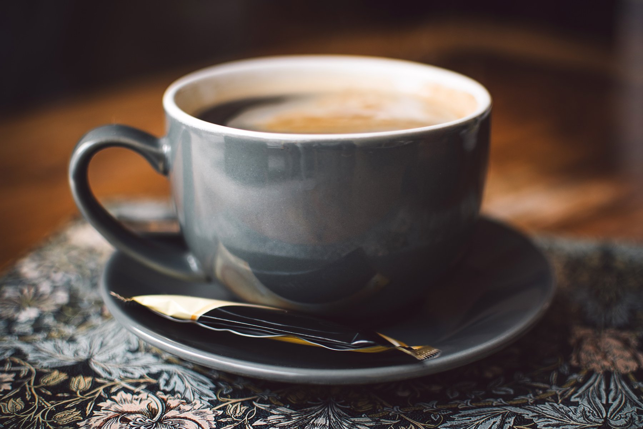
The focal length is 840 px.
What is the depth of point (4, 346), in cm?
28.0
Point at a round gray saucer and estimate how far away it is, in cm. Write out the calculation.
Position in the image: (434, 321)
Endpoints: (119, 321), (550, 299)
Size in pixels = √((550 - 119)² + (321 - 299)²) = 432 px
Physical size ≈ 13.8 cm
Distance = focal length × physical size / size in pixels = 840 × 13.8 / 432 = 26.8 cm
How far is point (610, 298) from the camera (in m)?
0.314
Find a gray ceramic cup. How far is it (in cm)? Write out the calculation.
Position in the image: (307, 187)
Endpoints: (73, 190), (481, 187)
Size in pixels = √((481 - 73)² + (190 - 187)²) = 408 px
Physical size ≈ 12.7 cm
Distance = focal length × physical size / size in pixels = 840 × 12.7 / 408 = 26.1 cm
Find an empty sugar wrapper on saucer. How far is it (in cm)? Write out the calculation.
Position in the image: (276, 325)
Endpoints: (114, 294), (438, 354)
Size in pixels = √((438 - 114)² + (354 - 294)²) = 330 px
Physical size ≈ 9.9 cm
Distance = focal length × physical size / size in pixels = 840 × 9.9 / 330 = 25.2 cm
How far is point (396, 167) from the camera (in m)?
0.247
